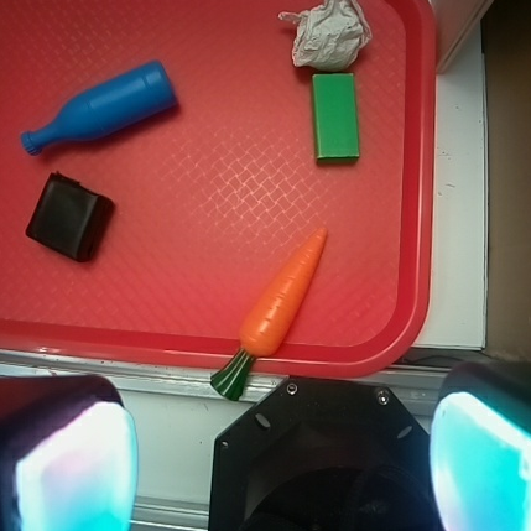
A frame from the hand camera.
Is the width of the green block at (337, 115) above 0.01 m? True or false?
True
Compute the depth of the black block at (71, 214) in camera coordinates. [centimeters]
27.5 cm
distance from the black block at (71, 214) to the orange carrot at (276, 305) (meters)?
0.153 m
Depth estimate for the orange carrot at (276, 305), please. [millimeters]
273 mm
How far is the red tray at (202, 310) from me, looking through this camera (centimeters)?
29.3 cm
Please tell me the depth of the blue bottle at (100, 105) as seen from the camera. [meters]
0.279 m
